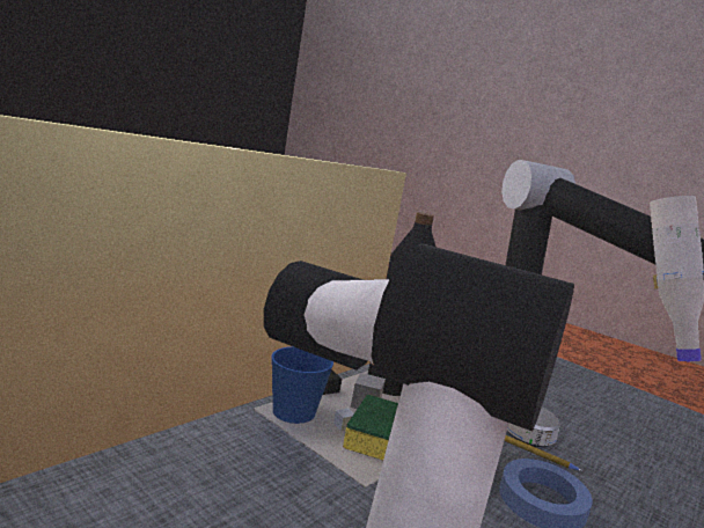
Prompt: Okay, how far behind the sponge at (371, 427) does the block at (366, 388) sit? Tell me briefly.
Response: Approximately 11.1cm.

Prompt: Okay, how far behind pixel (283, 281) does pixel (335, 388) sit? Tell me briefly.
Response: Approximately 34.5cm.

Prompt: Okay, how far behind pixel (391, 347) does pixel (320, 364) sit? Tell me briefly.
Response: Approximately 51.8cm.

